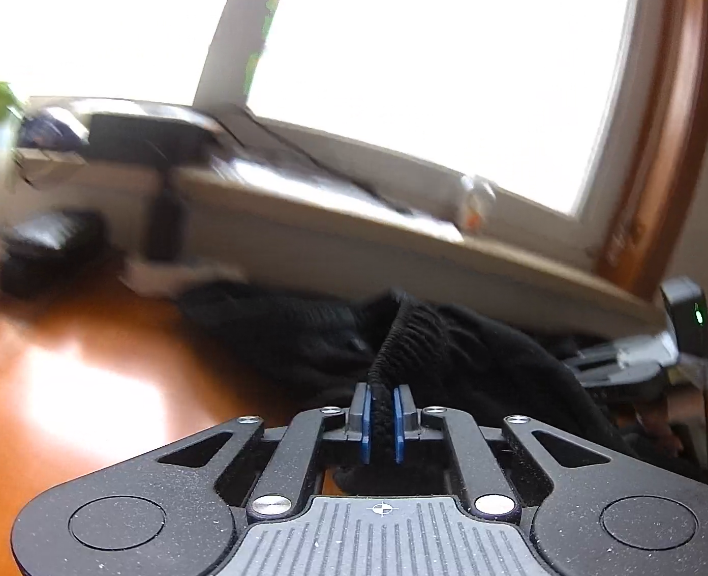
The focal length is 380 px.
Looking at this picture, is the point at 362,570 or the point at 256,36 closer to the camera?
the point at 362,570

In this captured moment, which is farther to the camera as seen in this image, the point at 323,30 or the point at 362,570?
the point at 323,30

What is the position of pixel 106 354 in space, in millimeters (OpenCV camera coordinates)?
(-191, 49, 247)

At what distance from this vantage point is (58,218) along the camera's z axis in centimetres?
31.3

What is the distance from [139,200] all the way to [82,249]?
0.09 meters

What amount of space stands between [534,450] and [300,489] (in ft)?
0.16

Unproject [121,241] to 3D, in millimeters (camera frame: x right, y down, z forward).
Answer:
(-278, -56, 395)

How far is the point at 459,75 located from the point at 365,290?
35.0 cm

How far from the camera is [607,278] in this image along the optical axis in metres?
0.57

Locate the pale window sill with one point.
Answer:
(321, 211)

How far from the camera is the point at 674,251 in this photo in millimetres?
498

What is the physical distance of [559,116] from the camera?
0.53m

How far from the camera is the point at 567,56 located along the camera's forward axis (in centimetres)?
49.1

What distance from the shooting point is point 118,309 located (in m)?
0.30

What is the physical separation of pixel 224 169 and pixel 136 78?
0.27 meters

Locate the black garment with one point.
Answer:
(416, 339)

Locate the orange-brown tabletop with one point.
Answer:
(85, 385)

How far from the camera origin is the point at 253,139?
0.46 m

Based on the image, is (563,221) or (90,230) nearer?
(90,230)

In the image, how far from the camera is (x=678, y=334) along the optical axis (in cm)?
21.3
